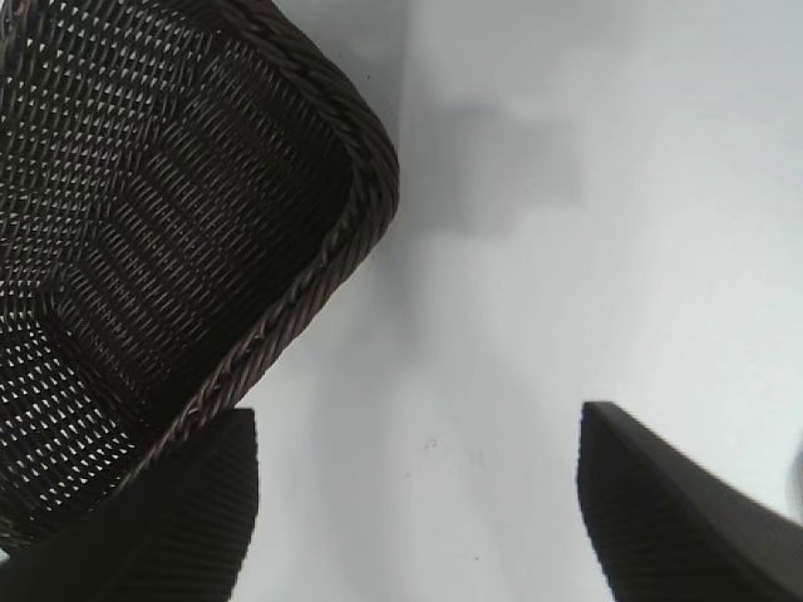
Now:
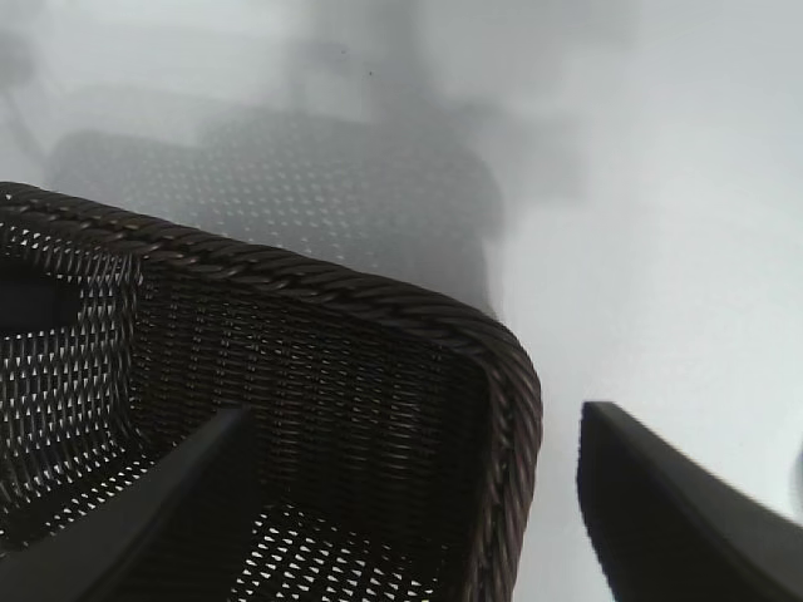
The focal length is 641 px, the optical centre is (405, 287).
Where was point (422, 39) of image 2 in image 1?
[421, 42]
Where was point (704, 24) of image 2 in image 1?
[703, 29]
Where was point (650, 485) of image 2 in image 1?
on the gripper
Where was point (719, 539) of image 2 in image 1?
on the gripper
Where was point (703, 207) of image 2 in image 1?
[701, 211]
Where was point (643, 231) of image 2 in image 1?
[641, 235]
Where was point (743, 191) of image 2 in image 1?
[741, 195]
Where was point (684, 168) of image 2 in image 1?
[682, 173]
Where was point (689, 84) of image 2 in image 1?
[687, 89]
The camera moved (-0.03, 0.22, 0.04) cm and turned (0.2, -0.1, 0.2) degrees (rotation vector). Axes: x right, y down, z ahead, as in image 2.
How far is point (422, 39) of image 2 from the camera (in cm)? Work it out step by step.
In image 1: (421, 42)
Lens distortion: small
With the camera's turn undone = (421, 42) rotated by (-0.2, 0.1, -0.2) degrees = (421, 44)
Parallax in y = 44 - 39 = 5 px, too small to triangulate
Depth ~ 31.1 cm
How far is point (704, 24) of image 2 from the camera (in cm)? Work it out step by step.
In image 1: (703, 29)
Lens distortion: small
With the camera's turn undone = (703, 29) rotated by (-0.2, 0.1, -0.2) degrees = (703, 30)
Parallax in y = 30 - 24 = 6 px, too small to triangulate
Depth ~ 26.9 cm
